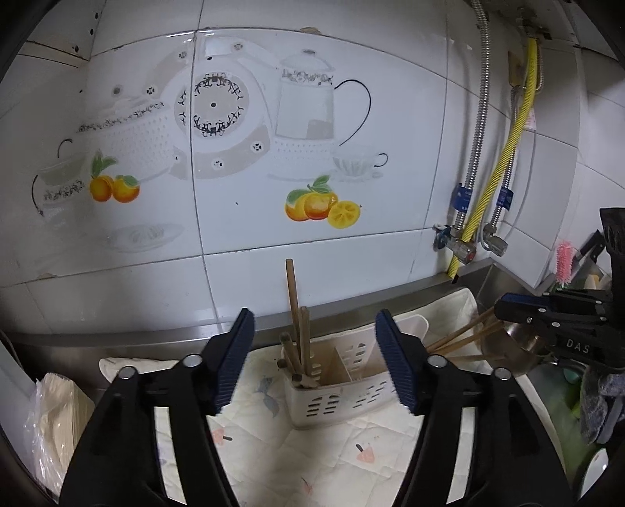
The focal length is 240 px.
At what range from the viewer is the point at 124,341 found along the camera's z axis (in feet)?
0.803

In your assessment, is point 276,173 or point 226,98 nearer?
point 226,98

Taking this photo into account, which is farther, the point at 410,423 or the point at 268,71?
the point at 410,423

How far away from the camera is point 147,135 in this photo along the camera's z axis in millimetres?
171

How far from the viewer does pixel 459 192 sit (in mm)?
329

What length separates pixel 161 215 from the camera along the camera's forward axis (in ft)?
0.711

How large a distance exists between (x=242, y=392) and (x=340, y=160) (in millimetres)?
355

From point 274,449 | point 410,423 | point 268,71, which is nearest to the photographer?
point 268,71

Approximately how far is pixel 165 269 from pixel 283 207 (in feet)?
0.522

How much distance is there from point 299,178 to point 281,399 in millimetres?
316

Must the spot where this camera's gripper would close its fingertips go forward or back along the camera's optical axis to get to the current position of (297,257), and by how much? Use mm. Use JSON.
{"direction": "forward", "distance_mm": 177}

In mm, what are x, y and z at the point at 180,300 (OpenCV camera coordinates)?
(-174, 63, 273)

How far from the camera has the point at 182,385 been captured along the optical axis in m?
0.064

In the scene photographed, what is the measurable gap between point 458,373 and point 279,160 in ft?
0.781

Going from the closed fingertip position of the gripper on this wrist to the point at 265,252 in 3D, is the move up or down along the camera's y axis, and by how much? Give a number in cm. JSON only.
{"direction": "up", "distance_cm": 3.4}

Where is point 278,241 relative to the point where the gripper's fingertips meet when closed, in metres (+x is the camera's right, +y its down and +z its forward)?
(-0.043, -0.047, 0.156)

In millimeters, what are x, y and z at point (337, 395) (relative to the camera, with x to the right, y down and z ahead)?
(25, 157, 230)

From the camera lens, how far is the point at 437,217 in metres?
0.370

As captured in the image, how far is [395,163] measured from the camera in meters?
0.290

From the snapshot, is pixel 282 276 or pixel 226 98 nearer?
pixel 226 98

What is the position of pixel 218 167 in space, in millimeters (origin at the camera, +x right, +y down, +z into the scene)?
(-96, -85, 218)

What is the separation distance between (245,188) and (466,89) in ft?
1.235

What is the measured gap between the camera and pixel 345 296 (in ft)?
1.239

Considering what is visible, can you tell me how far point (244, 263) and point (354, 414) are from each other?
0.264 metres

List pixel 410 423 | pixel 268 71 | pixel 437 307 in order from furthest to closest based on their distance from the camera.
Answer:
pixel 437 307 > pixel 410 423 > pixel 268 71

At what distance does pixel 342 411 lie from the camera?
0.268 m

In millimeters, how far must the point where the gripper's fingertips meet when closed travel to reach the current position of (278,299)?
208
